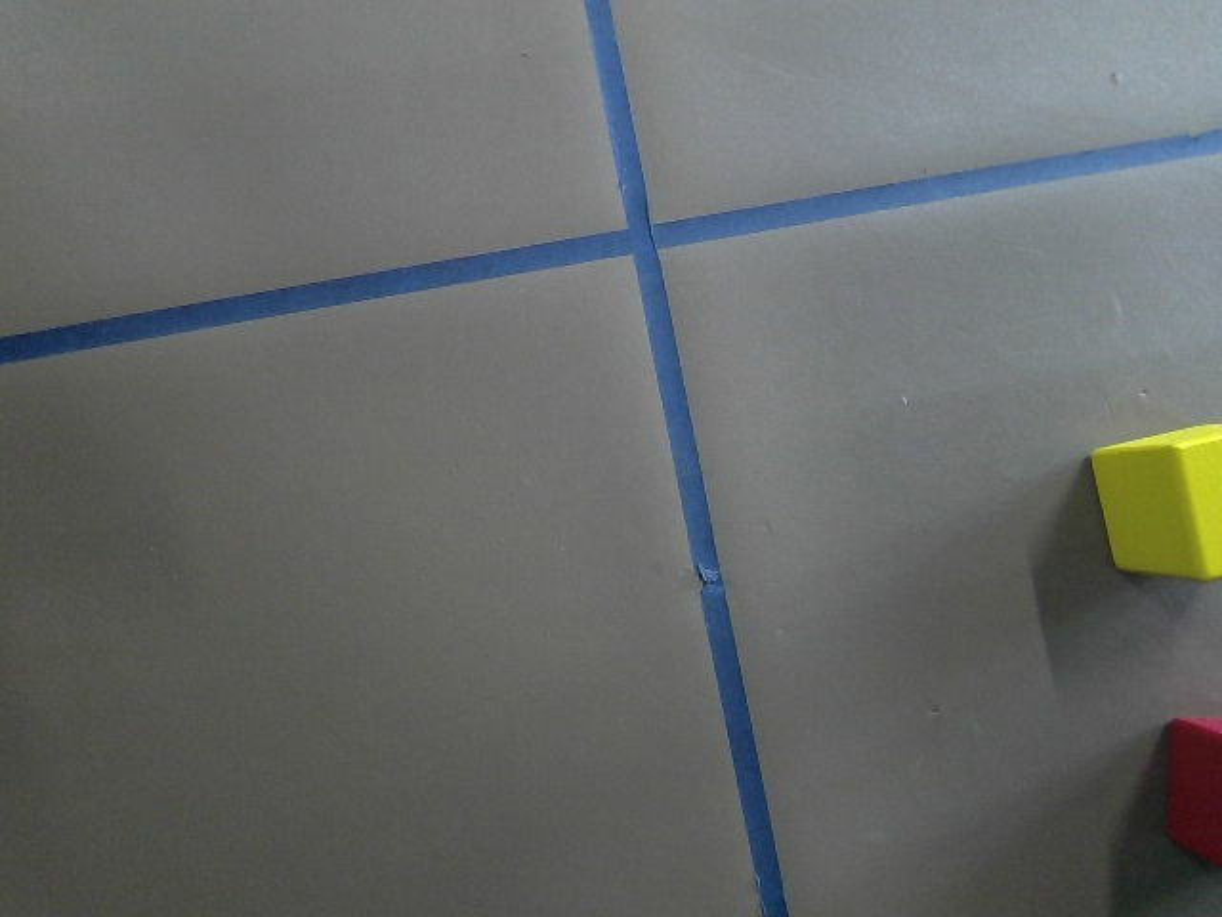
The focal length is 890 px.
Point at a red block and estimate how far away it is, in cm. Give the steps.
Position in the image: (1194, 812)
Edge pixels: (1195, 719), (1195, 853)
Apparent size = 853 − 719 = 134 px
Actual size ≈ 5.1 cm
Depth = focal length × actual size / apparent size = 890 × 5.1 / 134 = 33.9 cm
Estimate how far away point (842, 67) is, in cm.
35.4
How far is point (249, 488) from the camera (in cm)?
33.0
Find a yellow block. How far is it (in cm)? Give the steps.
Position in the image: (1159, 482)
Edge pixels: (1157, 436), (1157, 574)
Apparent size = 574 − 436 = 138 px
Actual size ≈ 5.2 cm
Depth = focal length × actual size / apparent size = 890 × 5.2 / 138 = 33.5 cm
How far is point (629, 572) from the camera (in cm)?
34.0
